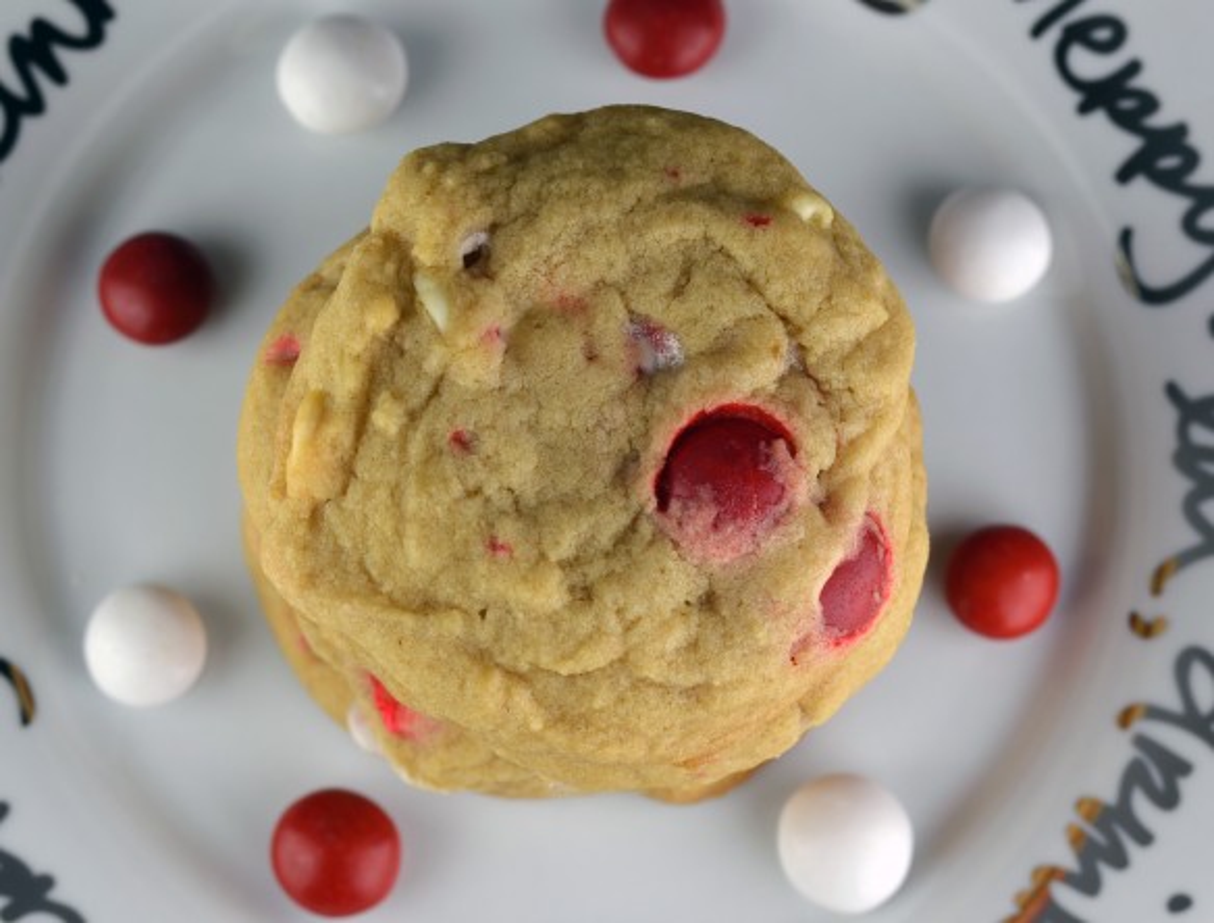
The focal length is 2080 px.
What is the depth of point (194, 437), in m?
0.240
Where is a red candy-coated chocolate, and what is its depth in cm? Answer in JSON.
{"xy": [726, 481], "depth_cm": 18.2}
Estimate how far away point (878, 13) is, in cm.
24.2
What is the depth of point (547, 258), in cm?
18.8
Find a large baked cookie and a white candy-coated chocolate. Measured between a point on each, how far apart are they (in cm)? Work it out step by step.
Large baked cookie: at (589, 462), depth: about 18.6 cm
White candy-coated chocolate: at (845, 842), depth: about 22.9 cm
Gap in the image plane: about 5.0 cm
Depth gap = 22.9 - 18.6 = 4.3 cm
Total distance = sqrt(gap in the image plane^2 + depth gap^2) = sqrt(5.0^2 + 4.3^2) = 6.6 cm
